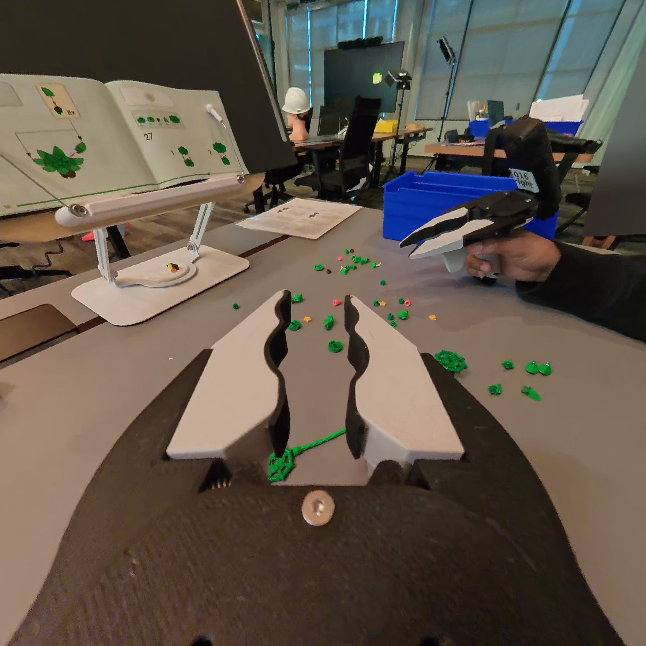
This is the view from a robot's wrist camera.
Relative to the camera, is the grey tabletop seen at column 105, row 402 nearer than the white stand seen at column 157, row 279? True or false?
Answer:
True
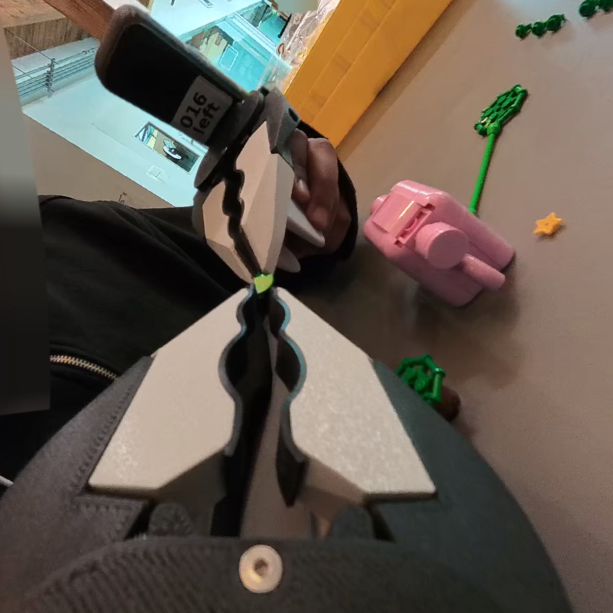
Relative to the camera, is the spot at column 311, row 391 nearer than the pink block seen at column 438, row 244? True or false?
Answer:
True
